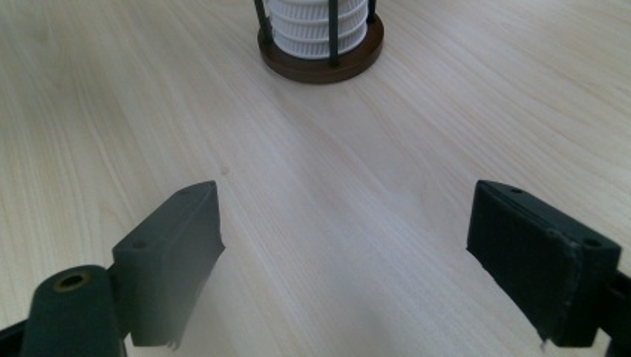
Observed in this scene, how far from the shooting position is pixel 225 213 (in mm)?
204

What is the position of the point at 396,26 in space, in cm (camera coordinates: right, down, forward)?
(7.4, -13.7, 28.8)

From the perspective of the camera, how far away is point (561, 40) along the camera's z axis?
0.873ft

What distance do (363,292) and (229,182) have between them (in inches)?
4.32

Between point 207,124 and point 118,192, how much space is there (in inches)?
3.02

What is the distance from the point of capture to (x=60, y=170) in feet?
0.748

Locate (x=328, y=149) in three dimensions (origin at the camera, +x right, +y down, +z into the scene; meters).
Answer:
(0.010, -0.020, 0.224)

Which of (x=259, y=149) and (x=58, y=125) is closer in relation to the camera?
(x=259, y=149)

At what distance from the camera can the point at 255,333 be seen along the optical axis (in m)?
0.168

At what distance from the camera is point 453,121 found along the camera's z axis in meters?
0.230

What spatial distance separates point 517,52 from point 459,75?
0.057 m

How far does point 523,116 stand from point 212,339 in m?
0.247

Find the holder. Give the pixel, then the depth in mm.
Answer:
(320, 63), 249 mm

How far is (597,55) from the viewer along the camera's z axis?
0.255 meters

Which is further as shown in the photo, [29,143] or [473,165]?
[29,143]

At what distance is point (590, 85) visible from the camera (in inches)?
9.44

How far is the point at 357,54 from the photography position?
0.825 ft

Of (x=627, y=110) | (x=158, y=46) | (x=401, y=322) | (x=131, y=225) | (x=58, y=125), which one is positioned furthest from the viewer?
(x=158, y=46)
